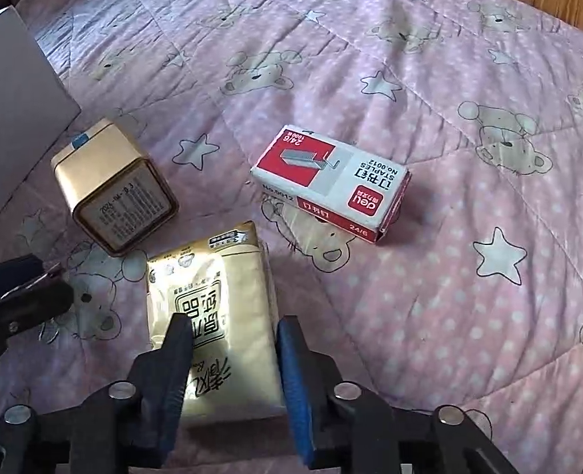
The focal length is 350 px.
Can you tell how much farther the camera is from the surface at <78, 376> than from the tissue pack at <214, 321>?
1.0 inches
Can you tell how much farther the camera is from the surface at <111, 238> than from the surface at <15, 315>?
1.8 inches
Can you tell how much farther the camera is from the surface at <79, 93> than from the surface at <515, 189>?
4.4 inches
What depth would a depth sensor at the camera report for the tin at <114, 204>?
5.8 inches
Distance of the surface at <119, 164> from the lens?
5.6 inches
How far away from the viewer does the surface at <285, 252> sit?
6.4 inches
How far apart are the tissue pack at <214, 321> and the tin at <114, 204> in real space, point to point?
3.1 inches
